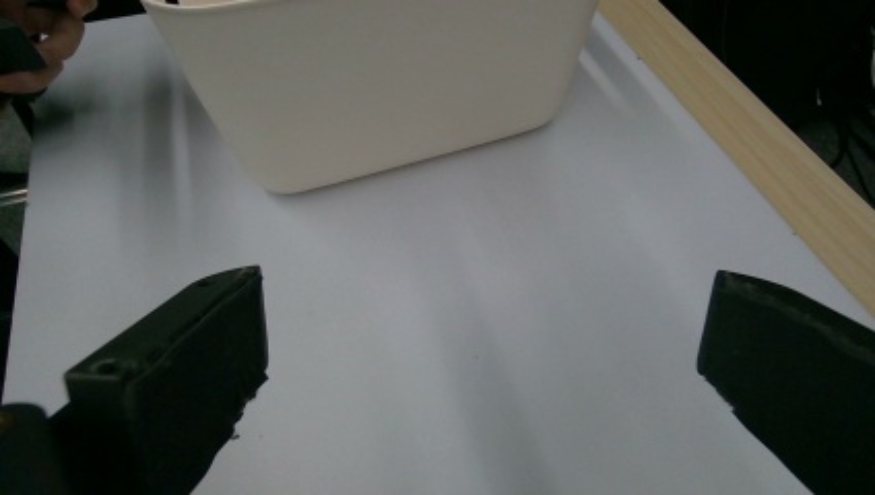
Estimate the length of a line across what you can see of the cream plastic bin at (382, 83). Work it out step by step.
Physical size ≈ 23.4 cm
Opposite edges: (199, 96), (564, 96)
Size in pixels = 564 − 199 = 365 px
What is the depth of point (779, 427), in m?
0.068
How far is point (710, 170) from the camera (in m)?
0.340
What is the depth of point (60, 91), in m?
0.372
